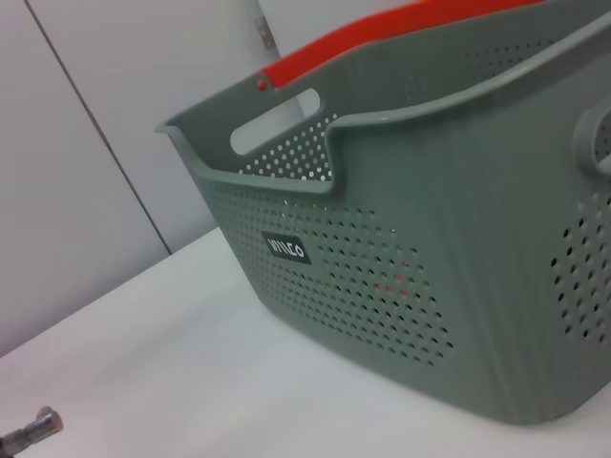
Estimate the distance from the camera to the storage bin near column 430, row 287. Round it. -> Roughly 0.29 m.
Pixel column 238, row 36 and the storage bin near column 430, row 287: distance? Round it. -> Straight line: 0.61 m.
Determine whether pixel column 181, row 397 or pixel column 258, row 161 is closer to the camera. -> Pretty sure it's pixel column 181, row 397.
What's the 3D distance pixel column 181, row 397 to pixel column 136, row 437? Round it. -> ~0.05 m
